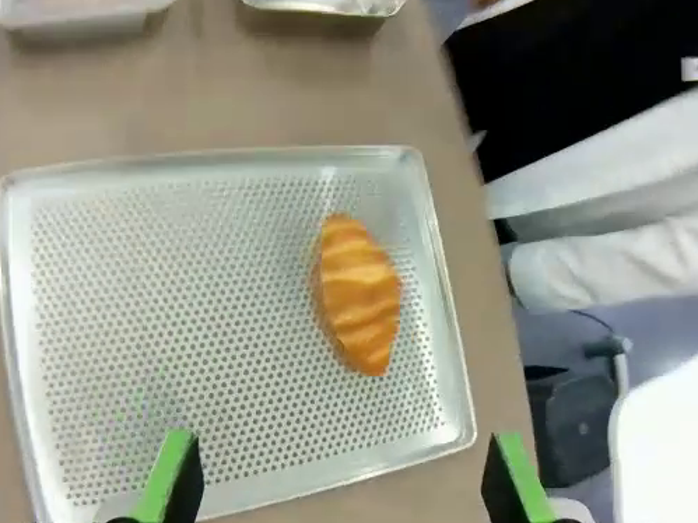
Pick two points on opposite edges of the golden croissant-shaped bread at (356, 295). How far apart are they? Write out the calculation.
Real size ~ 12.5 cm
Endpoints: (350, 367), (362, 225)
Size in the image = sqrt((362 - 350)**2 + (367 - 225)**2) = 143 px
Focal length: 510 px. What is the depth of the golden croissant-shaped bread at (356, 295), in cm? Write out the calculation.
Distance from the camera = focal length * real size / size in the image = 510 * 12.5 / 143 = 44.6 cm
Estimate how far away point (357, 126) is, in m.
0.504
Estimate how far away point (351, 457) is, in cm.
43.7
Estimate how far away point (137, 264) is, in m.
0.401
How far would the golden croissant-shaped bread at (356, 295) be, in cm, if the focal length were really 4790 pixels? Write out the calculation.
Distance from the camera = focal length * real size / size in the image = 4790 * 12.5 / 143 = 418.7 cm
